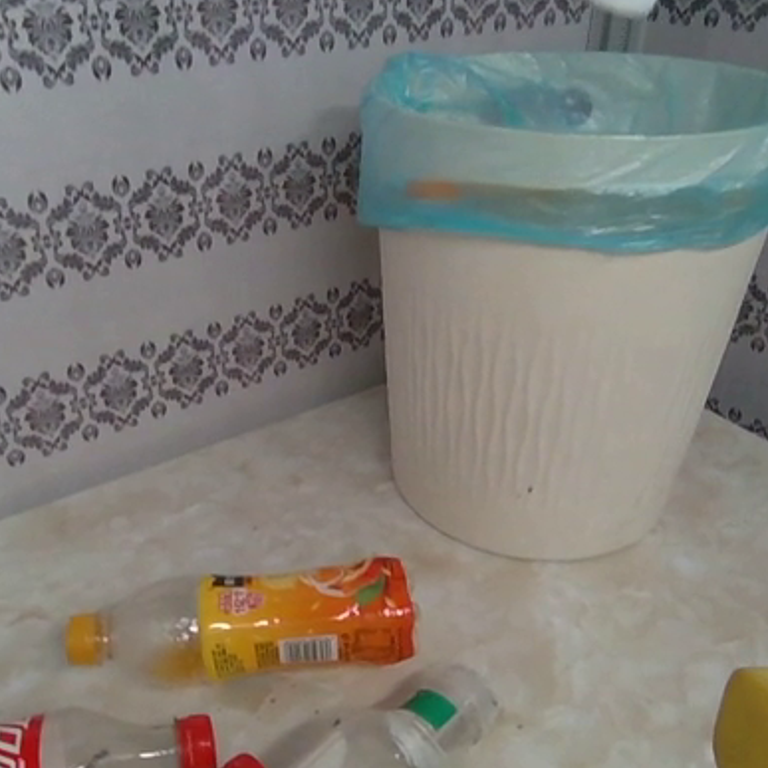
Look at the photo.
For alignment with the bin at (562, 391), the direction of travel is right.
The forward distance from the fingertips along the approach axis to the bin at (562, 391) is 355 mm.
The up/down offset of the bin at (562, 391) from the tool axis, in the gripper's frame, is 118 mm down.
